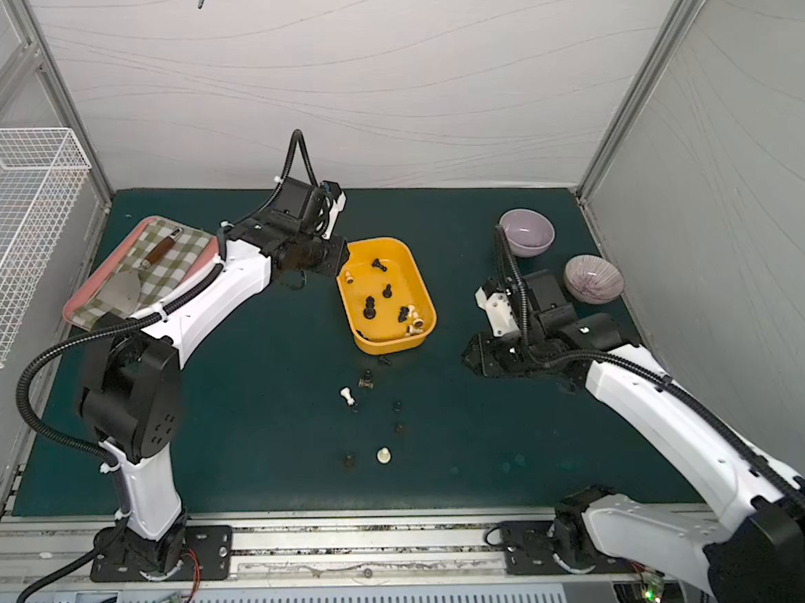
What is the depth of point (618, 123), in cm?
110.0
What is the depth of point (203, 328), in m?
0.543
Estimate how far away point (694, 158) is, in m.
0.916
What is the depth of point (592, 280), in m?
1.054
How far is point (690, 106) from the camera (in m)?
0.928
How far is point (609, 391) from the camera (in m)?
0.541
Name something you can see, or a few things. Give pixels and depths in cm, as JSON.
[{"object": "purple bowl upright", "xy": [527, 234], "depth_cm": 112.0}, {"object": "purple ribbed bowl", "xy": [592, 279], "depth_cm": 105.5}]
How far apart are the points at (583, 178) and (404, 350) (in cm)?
67.5
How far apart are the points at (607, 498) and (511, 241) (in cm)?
52.2
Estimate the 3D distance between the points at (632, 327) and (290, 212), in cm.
76.2
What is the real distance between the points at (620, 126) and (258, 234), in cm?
88.4
